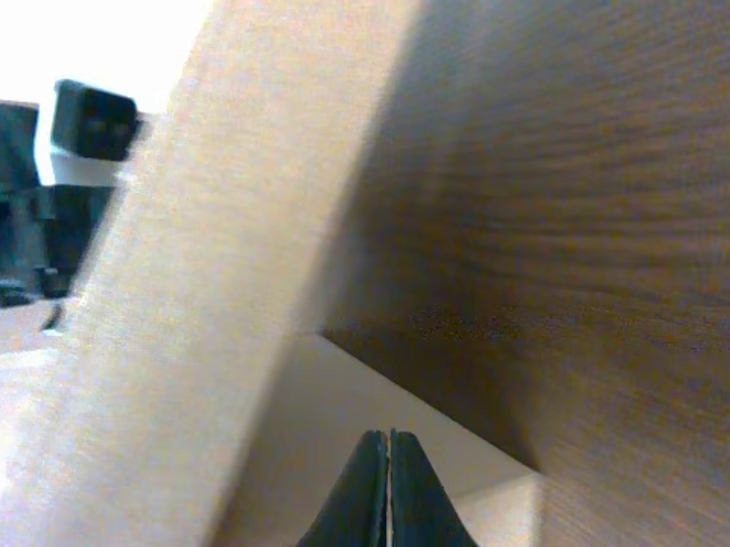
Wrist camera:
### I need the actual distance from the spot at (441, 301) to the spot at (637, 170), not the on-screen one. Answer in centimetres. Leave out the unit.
9.0

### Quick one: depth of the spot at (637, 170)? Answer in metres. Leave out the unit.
0.112

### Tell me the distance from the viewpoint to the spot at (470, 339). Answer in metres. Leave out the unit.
0.171

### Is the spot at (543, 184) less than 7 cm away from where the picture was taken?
No

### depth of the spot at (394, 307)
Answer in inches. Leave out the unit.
8.7

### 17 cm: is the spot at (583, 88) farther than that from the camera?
No

